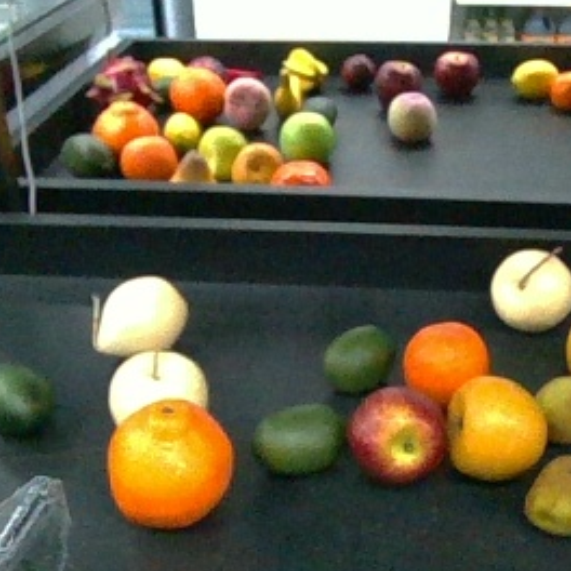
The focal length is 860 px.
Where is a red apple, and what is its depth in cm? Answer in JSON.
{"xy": [394, 433], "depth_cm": 67.7}
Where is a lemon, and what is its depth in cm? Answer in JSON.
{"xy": [535, 76], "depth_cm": 172.7}
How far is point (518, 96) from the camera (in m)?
1.743
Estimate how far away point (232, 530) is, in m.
0.660
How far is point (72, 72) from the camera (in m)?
1.606
